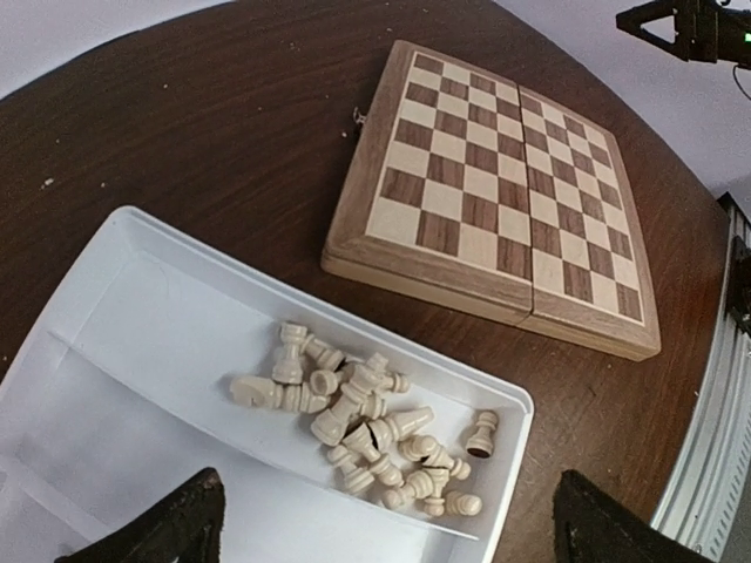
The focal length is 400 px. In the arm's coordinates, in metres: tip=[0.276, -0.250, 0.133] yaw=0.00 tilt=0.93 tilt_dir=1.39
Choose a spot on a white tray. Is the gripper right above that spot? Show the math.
White tray: pixel (115, 407)
Spot straight below the gripper: (337, 489)
Error right in the image ~ -0.131 m
Error up in the image ~ 0.030 m
Image right, in the arm's axes = (cos(yaw), sin(yaw)) = (cos(0.00), sin(0.00)) = (1.000, 0.000)
Image up, in the arm's axes = (-sin(yaw), cos(yaw)) = (0.000, 1.000)
Move = error right * image right + error up * image up = -0.131 * (1.000, 0.000) + 0.030 * (0.000, 1.000) = (-0.131, 0.030) m
New position = tip + move = (0.276, -0.250) + (-0.131, 0.030) = (0.145, -0.220) m
Distance to move = sqrt((-0.131)**2 + 0.030**2) = 0.134 m
Lined up (within 0.02 m)? 0.134 >= 0.02, so no
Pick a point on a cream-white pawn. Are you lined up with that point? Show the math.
Cream-white pawn: pixel (251, 392)
Spot straight below the gripper: (337, 489)
Error right in the image ~ -0.049 m
Error up in the image ~ 0.048 m
Image right, in the arm's axes = (cos(yaw), sin(yaw)) = (cos(0.00), sin(0.00)) = (1.000, 0.000)
Image up, in the arm's axes = (-sin(yaw), cos(yaw)) = (0.000, 1.000)
Move = error right * image right + error up * image up = -0.049 * (1.000, 0.000) + 0.048 * (0.000, 1.000) = (-0.049, 0.048) m
New position = tip + move = (0.276, -0.250) + (-0.049, 0.048) = (0.227, -0.202) m
Distance to move = sqrt((-0.049)**2 + 0.048**2) = 0.069 m
Lined up (within 0.02 m)? 0.069 >= 0.02, so no
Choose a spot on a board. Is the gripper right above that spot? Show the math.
Board: pixel (486, 204)
Spot straight below the gripper: (337, 489)
Error right in the image ~ 0.097 m
Error up in the image ~ 0.196 m
Image right, in the arm's axes = (cos(yaw), sin(yaw)) = (cos(0.00), sin(0.00)) = (1.000, 0.000)
Image up, in the arm's axes = (-sin(yaw), cos(yaw)) = (0.000, 1.000)
Move = error right * image right + error up * image up = 0.097 * (1.000, 0.000) + 0.196 * (0.000, 1.000) = (0.097, 0.196) m
New position = tip + move = (0.276, -0.250) + (0.097, 0.196) = (0.373, -0.054) m
Distance to move = sqrt(0.097**2 + 0.196**2) = 0.219 m
Lined up (within 0.02 m)? 0.219 >= 0.02, so no
